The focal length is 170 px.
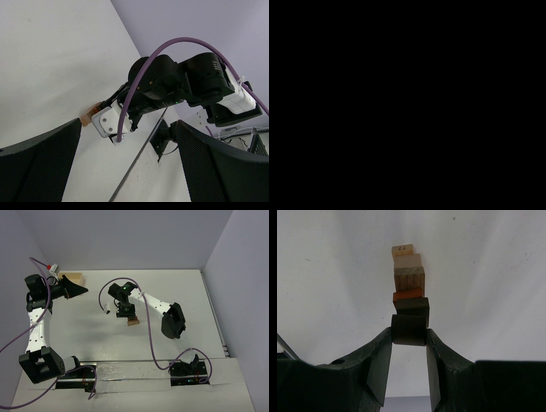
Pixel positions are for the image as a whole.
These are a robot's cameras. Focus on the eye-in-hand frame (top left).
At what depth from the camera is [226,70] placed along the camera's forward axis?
0.299 m

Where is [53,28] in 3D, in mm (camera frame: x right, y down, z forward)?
(-255, -235, 516)

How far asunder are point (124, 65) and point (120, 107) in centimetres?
48.7

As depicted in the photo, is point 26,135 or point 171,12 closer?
point 26,135

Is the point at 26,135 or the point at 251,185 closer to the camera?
the point at 251,185

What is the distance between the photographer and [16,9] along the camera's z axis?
1.446ft

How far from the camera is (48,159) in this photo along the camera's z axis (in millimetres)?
94

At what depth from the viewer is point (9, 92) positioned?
14.30 inches

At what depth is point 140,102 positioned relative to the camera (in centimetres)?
32.7

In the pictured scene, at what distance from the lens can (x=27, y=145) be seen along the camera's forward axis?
0.084m

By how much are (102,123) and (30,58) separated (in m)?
0.304

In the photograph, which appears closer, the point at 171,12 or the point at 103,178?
the point at 103,178

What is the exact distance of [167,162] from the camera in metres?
0.796

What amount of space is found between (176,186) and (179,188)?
2.0cm

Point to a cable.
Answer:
(134, 85)

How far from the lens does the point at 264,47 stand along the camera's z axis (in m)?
0.702

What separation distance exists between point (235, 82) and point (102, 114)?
0.253 metres

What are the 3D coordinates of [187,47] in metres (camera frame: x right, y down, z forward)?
(0.274, -0.277, 0.835)
